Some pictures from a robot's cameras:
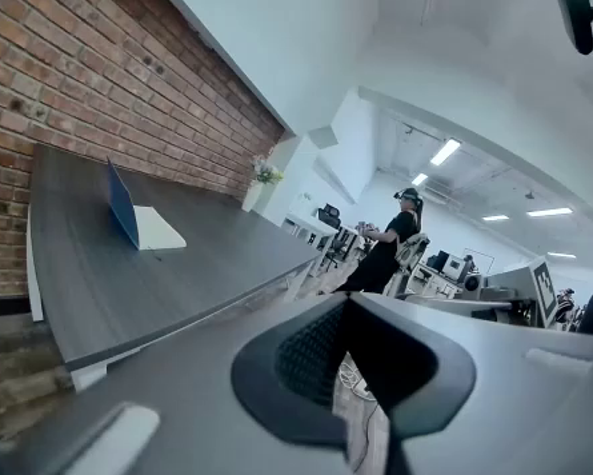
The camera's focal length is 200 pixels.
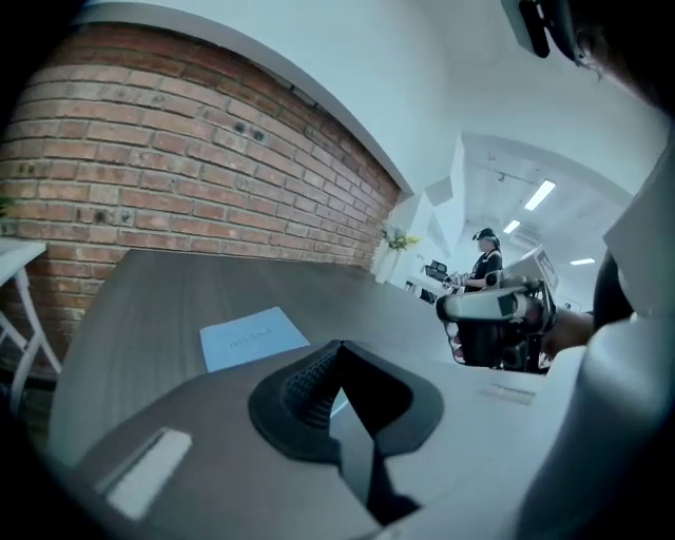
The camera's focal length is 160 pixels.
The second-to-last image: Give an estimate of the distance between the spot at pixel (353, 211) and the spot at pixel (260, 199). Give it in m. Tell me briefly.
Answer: Somewhere around 4.20 m.
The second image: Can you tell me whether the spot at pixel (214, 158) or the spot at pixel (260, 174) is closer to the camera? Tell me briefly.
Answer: Closer: the spot at pixel (214, 158)
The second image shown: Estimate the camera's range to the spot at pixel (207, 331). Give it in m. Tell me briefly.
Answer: The spot at pixel (207, 331) sits about 0.20 m away.
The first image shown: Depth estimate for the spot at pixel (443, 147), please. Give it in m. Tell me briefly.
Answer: 2.54 m from the camera.
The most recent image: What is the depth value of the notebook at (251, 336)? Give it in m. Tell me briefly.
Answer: 0.24 m, roughly.
